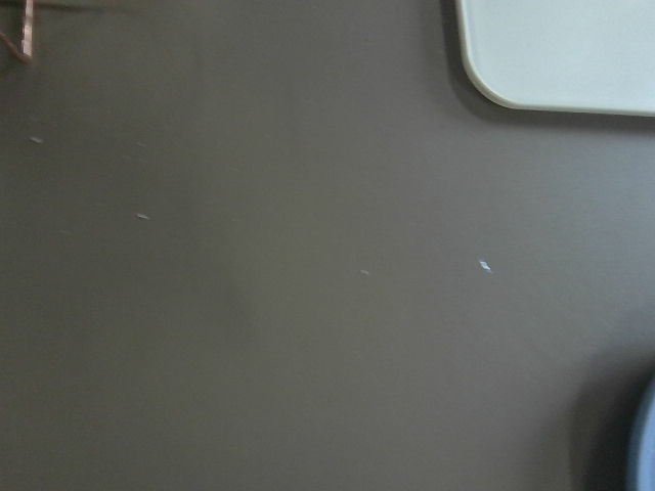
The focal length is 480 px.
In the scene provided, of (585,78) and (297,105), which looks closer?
(297,105)

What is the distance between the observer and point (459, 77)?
329mm

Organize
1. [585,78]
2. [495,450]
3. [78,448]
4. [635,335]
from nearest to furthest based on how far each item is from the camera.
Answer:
[78,448], [495,450], [635,335], [585,78]

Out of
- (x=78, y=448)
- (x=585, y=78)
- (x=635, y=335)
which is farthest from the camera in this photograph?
(x=585, y=78)

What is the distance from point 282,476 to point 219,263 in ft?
0.41

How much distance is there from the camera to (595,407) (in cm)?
30.2

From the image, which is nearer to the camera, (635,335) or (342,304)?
(342,304)

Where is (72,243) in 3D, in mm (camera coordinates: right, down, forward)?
(-145, -2, 270)

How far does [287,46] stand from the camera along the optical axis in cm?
31.2

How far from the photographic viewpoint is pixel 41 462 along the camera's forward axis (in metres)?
0.25

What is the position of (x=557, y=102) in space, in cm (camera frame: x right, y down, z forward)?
(16.2, -10.3, 33.5)

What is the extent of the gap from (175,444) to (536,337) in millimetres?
228

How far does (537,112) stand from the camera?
13.19 inches

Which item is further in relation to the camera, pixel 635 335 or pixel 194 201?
pixel 635 335

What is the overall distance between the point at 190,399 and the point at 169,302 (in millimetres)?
56

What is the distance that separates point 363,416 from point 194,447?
0.318 feet

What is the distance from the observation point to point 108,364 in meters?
0.26

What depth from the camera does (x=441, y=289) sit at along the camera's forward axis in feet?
0.99

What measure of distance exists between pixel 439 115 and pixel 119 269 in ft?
0.74

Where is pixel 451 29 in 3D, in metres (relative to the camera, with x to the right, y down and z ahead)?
(0.087, -0.154, 0.335)

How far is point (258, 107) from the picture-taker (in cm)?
30.1

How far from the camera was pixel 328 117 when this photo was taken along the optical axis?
30.8 centimetres

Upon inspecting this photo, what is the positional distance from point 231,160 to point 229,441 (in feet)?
0.54
